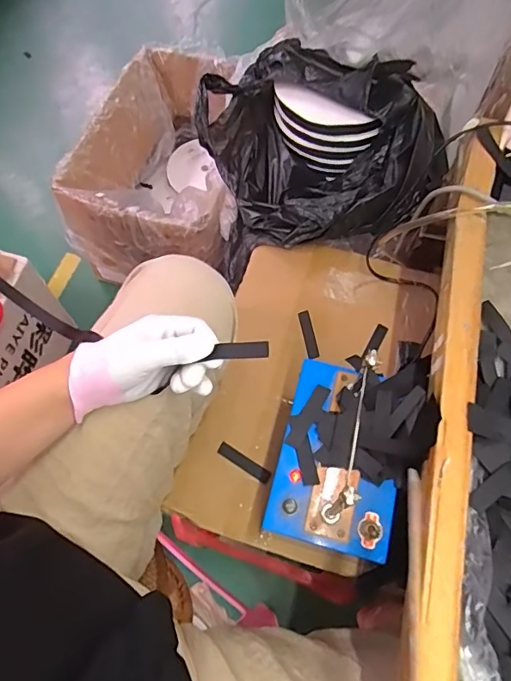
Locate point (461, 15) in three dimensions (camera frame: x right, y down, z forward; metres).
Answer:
(0.254, -0.401, 0.590)

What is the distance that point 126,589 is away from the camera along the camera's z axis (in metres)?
0.377

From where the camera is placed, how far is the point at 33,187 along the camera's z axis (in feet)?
4.705

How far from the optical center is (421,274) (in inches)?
27.10

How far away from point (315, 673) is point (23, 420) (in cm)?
34.5

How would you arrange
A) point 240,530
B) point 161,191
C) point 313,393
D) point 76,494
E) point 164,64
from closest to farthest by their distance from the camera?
1. point 76,494
2. point 313,393
3. point 240,530
4. point 164,64
5. point 161,191

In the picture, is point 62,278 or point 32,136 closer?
point 62,278

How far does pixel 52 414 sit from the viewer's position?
39.6cm

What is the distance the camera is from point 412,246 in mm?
752

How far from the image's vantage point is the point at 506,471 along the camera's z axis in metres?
0.388

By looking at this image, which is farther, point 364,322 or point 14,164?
point 14,164

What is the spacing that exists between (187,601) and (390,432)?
0.311m

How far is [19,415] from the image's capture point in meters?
0.382

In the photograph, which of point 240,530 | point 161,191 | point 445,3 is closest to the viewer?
point 240,530

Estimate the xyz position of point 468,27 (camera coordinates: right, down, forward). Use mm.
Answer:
(265, -389, 595)

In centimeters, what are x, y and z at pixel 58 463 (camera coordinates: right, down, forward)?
(-18.0, 11.2, 43.6)

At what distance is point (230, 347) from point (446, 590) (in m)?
0.240

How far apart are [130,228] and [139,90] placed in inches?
16.64

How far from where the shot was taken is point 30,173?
145.4cm

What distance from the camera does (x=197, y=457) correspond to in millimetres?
586

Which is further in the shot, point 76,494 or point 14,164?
point 14,164

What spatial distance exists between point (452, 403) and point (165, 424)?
273 mm

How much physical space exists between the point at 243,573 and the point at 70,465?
2.150 feet
